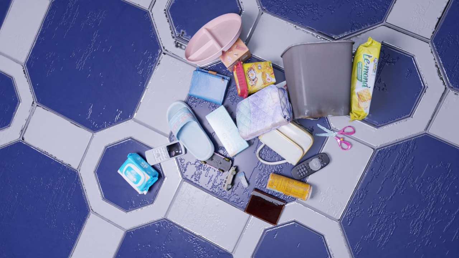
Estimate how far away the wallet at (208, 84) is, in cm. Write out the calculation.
Opposite edges: (191, 80), (226, 91)
Actual size ≈ 13.1 cm
Size in pixels = sqrt((226 - 191)^2 + (91 - 80)^2) = 37 px
Focal length ≈ 330 px
Depth = focal length * actual size / size in pixels = 330 * 13.1 / 37 = 116.8 cm
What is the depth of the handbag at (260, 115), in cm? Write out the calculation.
Opposite edges: (236, 124), (289, 102)
Actual size ≈ 18.8 cm
Size in pixels = sqrt((289 - 236)^2 + (124 - 102)^2) = 57 px
Depth = focal length * actual size / size in pixels = 330 * 18.8 / 57 = 108.8 cm
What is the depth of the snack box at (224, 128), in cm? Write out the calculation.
Opposite edges: (213, 110), (240, 152)
Actual size ≈ 17.3 cm
Size in pixels = sqrt((240 - 213)^2 + (152 - 110)^2) = 50 px
Depth = focal length * actual size / size in pixels = 330 * 17.3 / 50 = 114.2 cm
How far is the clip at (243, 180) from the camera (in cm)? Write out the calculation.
Opposite edges: (239, 172), (247, 186)
Actual size ≈ 6.0 cm
Size in pixels = sqrt((247 - 239)^2 + (186 - 172)^2) = 16 px
Depth = focal length * actual size / size in pixels = 330 * 6.0 / 16 = 123.8 cm
